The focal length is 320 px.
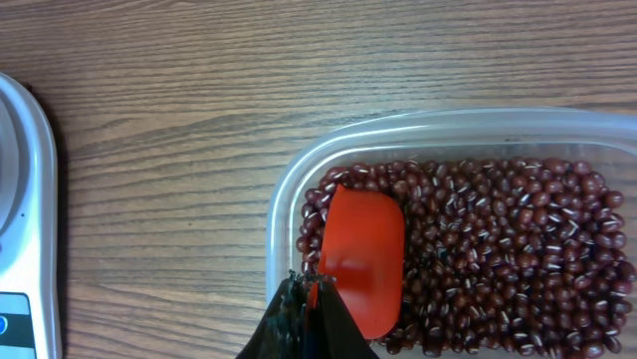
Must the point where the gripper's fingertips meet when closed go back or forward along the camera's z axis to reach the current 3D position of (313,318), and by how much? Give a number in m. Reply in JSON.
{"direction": "back", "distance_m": 0.019}

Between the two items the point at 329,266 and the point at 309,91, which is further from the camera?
the point at 309,91

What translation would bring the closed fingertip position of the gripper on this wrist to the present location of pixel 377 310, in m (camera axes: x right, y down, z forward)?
(0.023, 0.014, 0.025)

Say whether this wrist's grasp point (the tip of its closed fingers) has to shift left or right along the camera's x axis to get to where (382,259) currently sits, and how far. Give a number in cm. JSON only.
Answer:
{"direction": "right", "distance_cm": 2.5}

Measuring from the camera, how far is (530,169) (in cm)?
14.3

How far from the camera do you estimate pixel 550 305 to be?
0.143 meters

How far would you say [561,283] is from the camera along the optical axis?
141mm

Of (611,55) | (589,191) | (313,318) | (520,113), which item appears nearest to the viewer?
(313,318)

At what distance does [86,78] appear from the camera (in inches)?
9.38

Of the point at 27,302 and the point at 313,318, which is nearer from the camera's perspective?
the point at 313,318

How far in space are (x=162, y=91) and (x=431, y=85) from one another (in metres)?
0.179

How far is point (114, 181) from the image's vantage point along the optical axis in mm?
230

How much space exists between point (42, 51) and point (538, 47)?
343 mm

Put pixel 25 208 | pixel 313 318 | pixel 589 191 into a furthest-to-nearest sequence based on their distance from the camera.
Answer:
pixel 25 208, pixel 589 191, pixel 313 318

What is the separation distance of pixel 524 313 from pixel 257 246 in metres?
0.146

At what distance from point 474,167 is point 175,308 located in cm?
20.4

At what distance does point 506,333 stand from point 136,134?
250mm

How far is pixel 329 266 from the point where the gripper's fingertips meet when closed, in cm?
2.3

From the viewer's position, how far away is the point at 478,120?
11.4 centimetres

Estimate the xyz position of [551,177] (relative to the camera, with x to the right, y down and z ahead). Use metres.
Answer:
(0.103, 0.000, 0.140)

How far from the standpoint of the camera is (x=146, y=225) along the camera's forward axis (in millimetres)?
224

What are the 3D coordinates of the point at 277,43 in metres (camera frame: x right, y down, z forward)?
(-0.025, -0.087, 0.209)

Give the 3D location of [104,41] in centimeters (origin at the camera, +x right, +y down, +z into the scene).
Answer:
(-15.6, -10.0, 23.6)

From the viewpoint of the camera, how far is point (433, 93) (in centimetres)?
18.9

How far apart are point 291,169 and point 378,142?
36mm

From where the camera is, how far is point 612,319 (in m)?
0.134

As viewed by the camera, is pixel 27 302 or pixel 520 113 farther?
pixel 27 302
